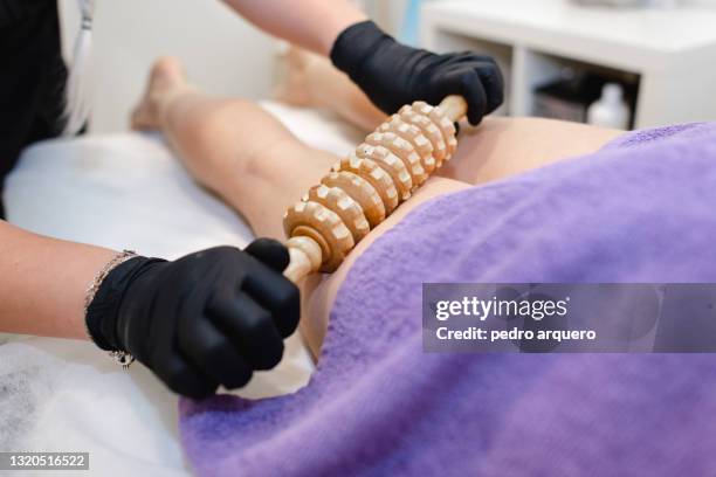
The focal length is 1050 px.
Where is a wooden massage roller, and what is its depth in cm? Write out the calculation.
Pixel: (370, 185)
Opposite edges: (286, 269), (461, 98)
Span in pixels = √((461 − 286)² + (269 − 98)²) = 245 px
Real span ≈ 18.1 cm
Distance from the camera = focal length × real span ÷ span in pixels = 1050 × 18.1 ÷ 245 = 77.6 cm
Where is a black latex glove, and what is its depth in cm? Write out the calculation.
Pixel: (200, 316)
Opposite edges: (88, 325), (298, 306)
Span in pixels = √((298 − 88)² + (325 − 306)²) = 211 px
Real span ≈ 13.8 cm
Distance from the camera = focal length × real span ÷ span in pixels = 1050 × 13.8 ÷ 211 = 68.7 cm
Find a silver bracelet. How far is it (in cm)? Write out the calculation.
Pixel: (93, 291)
Opposite edges: (107, 262), (118, 364)
Span in pixels = √((118 − 107)² + (364 − 262)²) = 103 px
Real span ≈ 7.4 cm
Distance from the camera = focal length × real span ÷ span in pixels = 1050 × 7.4 ÷ 103 = 75.4 cm
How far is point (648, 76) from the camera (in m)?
1.13
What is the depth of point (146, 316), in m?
0.69
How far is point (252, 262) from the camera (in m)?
0.69
